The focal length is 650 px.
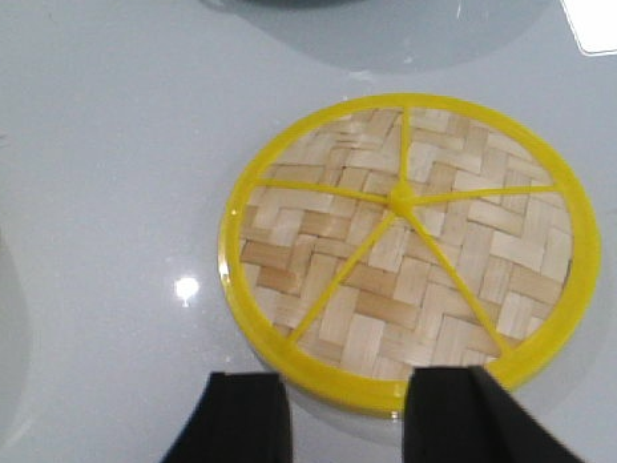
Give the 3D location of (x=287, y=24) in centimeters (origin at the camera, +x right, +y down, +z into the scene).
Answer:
(-1.6, -16.3, 52.1)

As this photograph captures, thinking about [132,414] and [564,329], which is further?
[132,414]

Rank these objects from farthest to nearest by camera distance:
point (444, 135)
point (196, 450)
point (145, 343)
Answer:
point (444, 135) → point (145, 343) → point (196, 450)

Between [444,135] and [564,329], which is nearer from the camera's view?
[564,329]

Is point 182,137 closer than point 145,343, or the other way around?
point 145,343

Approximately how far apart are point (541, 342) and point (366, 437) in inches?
4.07

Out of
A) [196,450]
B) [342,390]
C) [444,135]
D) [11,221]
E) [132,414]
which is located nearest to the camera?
[196,450]

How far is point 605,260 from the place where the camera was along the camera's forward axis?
379mm

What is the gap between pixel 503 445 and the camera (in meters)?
0.087

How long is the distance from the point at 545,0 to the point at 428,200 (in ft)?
0.778

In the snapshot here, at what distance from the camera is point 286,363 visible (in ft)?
1.138

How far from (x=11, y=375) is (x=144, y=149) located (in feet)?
0.562

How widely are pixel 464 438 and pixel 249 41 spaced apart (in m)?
0.461

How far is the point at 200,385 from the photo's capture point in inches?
14.47

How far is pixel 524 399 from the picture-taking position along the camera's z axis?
0.340 m

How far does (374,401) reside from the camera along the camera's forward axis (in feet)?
1.085

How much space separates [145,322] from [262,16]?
270 millimetres

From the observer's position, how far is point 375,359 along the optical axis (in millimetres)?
339

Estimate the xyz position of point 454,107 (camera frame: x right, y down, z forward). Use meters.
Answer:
(0.096, -0.082, 0.430)

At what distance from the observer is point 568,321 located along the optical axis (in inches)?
13.39

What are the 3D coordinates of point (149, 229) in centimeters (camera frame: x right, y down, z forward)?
(-10.2, -0.1, 42.8)

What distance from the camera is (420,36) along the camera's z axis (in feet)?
1.631

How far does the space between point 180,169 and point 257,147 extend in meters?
0.055
